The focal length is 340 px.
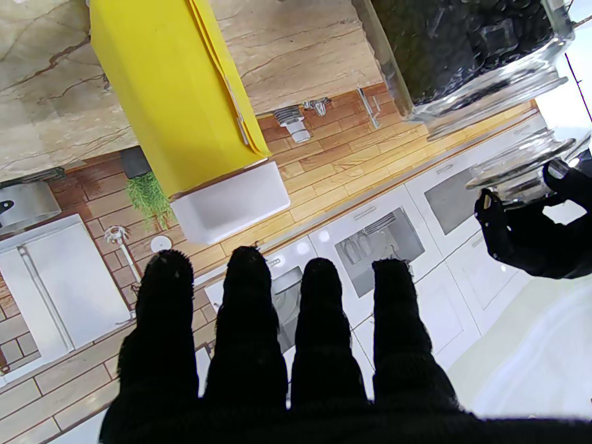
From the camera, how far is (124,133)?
37.8cm

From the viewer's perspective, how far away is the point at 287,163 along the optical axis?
690 mm

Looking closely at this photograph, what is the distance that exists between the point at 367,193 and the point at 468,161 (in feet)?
1.286

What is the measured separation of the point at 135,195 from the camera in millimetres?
553

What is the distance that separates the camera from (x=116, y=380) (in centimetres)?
49.2

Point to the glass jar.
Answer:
(481,51)

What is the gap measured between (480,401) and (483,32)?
0.839m

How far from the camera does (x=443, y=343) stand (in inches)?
29.78

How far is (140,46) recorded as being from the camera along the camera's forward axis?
17.2 cm

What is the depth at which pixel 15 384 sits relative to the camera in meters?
0.445

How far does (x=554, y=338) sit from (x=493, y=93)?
1.025 metres

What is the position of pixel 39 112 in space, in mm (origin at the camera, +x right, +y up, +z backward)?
(-197, 84, -263)

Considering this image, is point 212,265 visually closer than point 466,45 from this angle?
No

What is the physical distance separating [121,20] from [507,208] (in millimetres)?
334

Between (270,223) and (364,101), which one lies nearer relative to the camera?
(270,223)

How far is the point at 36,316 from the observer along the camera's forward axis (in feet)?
1.535

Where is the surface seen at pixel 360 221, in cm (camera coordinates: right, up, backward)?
(14.2, 0.1, -73.4)

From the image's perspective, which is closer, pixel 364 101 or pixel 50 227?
pixel 50 227
